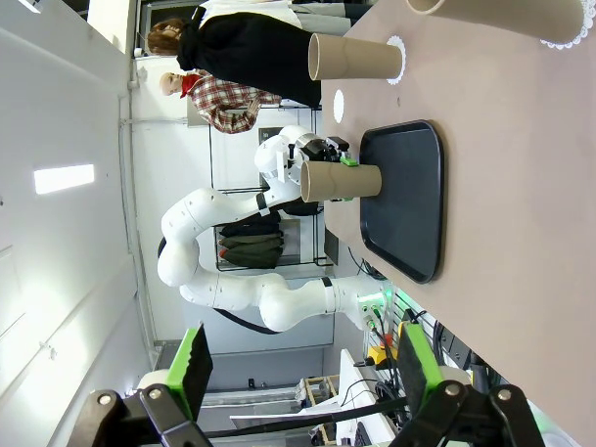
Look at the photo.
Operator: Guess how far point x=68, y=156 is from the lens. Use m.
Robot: 2.61 metres
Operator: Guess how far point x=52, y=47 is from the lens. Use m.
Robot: 2.19 metres
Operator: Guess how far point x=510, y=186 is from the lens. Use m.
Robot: 0.38 metres
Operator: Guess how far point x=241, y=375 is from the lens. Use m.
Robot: 4.42 metres
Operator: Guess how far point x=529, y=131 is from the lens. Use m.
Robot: 0.33 metres
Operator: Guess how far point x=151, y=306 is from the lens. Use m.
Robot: 4.43 metres
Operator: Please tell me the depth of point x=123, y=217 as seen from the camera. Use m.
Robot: 3.83 metres
